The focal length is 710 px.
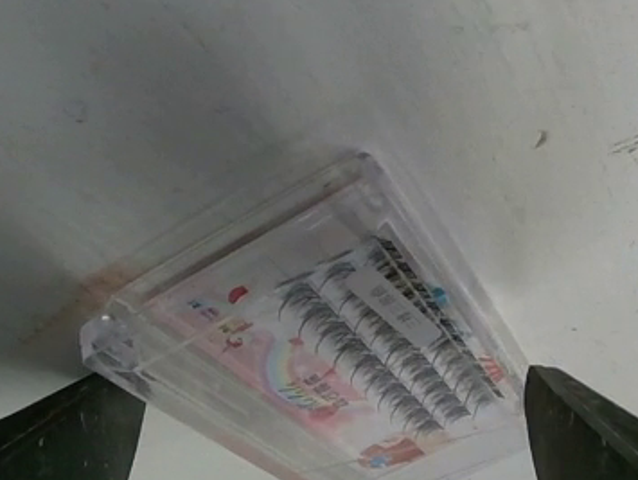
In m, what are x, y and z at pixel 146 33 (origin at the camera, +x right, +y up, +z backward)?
(-0.024, 0.028, -0.100)

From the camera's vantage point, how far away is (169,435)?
0.172 m

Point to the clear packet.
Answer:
(311, 337)

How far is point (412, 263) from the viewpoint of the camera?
0.142 meters

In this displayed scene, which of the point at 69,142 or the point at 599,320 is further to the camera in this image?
the point at 599,320

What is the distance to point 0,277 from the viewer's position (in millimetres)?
124

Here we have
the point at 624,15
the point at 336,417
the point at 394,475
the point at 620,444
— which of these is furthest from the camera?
the point at 394,475

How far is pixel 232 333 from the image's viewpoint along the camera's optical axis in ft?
0.475

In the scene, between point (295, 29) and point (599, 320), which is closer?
point (295, 29)

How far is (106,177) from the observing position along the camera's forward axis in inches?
4.52

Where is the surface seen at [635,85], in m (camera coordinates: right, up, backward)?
(0.057, 0.028, -0.126)

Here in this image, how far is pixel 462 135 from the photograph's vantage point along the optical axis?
125 millimetres

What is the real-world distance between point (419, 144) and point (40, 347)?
83 mm

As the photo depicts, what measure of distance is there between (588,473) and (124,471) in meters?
0.081

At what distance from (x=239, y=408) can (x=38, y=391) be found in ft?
0.145

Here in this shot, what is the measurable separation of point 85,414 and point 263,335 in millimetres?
46

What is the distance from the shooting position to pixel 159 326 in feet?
0.459

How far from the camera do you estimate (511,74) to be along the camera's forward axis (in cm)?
11.8
